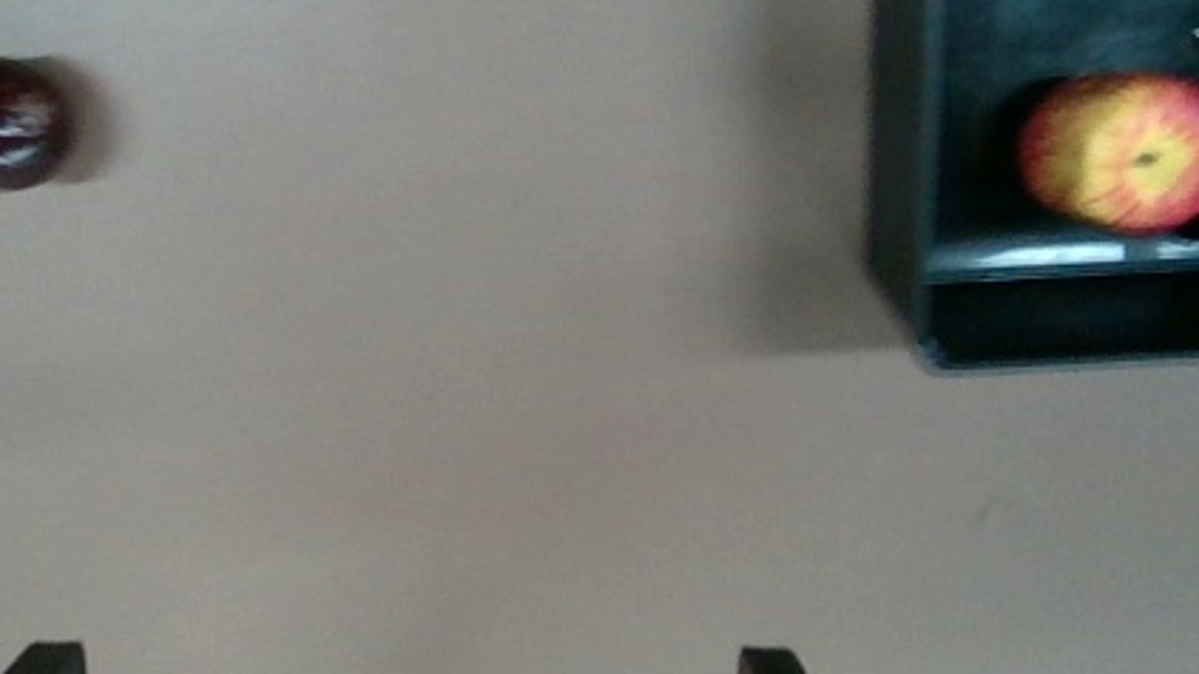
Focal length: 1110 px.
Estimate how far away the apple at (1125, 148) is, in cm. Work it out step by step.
Physical size ≈ 6.6 cm
Endpoints: (1125, 72), (1125, 231)
Apparent size = 231 − 72 = 159 px
Depth = focal length × physical size ÷ apparent size = 1110 × 6.6 ÷ 159 = 46.1 cm
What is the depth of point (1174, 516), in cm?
56.1
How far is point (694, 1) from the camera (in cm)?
50.4
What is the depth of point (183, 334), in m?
0.558
